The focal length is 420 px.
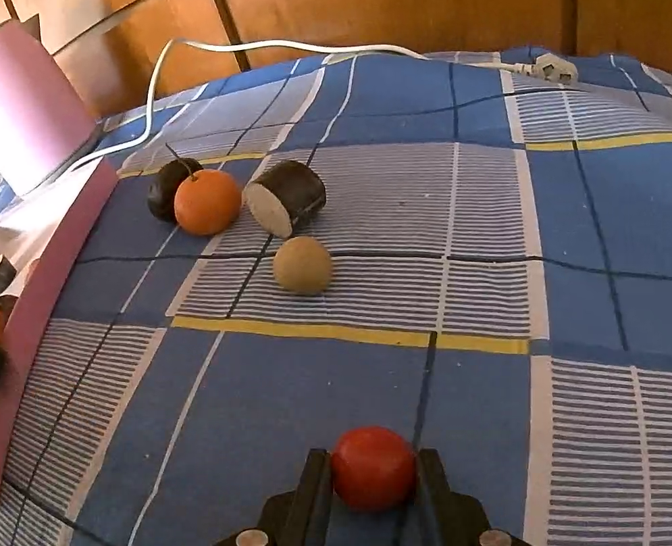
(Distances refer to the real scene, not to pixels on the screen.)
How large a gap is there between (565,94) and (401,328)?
0.668 feet

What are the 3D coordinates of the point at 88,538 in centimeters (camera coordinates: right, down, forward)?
(-10.2, 9.7, 11.7)

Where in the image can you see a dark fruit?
(165, 195)

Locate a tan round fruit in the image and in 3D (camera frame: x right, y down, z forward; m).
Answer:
(302, 263), at (-0.014, -0.004, 0.175)

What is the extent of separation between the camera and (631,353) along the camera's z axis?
0.414ft

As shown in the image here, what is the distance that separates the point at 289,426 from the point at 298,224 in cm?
10.7

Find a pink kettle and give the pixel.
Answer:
[19,105]

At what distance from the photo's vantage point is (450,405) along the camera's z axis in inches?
5.15

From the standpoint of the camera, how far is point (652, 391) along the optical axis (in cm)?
11.3

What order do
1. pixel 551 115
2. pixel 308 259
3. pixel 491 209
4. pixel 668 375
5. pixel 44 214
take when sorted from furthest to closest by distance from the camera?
pixel 44 214 → pixel 551 115 → pixel 491 209 → pixel 308 259 → pixel 668 375

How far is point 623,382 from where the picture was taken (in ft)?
0.389

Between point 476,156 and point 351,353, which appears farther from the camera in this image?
point 476,156

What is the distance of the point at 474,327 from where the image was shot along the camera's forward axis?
0.152m

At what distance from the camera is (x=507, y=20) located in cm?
36.2

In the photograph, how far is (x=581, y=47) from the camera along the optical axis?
353mm

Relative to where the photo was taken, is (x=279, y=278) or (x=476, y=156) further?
(x=476, y=156)

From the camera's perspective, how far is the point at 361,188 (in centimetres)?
23.8

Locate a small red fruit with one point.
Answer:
[373, 466]

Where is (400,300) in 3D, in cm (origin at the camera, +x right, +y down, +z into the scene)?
(2.7, 1.1, 17.0)

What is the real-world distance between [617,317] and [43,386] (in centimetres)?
28.5

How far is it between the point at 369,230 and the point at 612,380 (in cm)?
13.2
